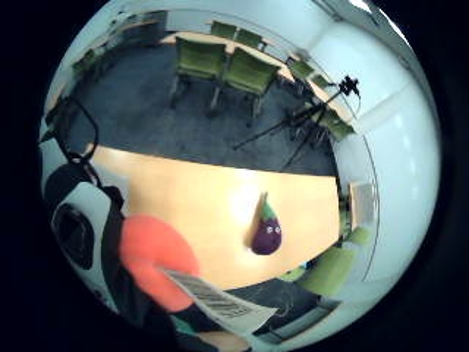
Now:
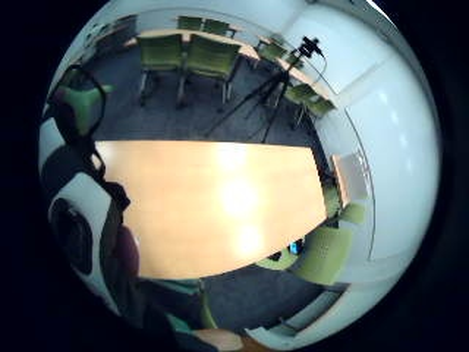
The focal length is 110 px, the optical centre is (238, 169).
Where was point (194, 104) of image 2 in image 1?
[224, 115]
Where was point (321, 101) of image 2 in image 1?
[342, 125]
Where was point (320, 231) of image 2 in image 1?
[328, 251]
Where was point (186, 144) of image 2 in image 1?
[246, 174]
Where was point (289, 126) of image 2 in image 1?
[310, 146]
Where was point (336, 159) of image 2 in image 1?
[352, 186]
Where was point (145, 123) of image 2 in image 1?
[175, 127]
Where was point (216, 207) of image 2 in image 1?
hidden
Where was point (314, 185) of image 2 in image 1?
[333, 214]
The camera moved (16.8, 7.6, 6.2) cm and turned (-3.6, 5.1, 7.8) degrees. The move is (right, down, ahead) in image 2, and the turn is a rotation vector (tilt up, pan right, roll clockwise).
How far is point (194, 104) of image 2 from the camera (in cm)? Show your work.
In image 1: (224, 115)
Lens distortion: too large to triangulate
Depth ≈ 123.8 cm
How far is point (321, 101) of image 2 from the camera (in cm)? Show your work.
In image 1: (342, 125)
Lens distortion: too large to triangulate
Depth ≈ 140.8 cm
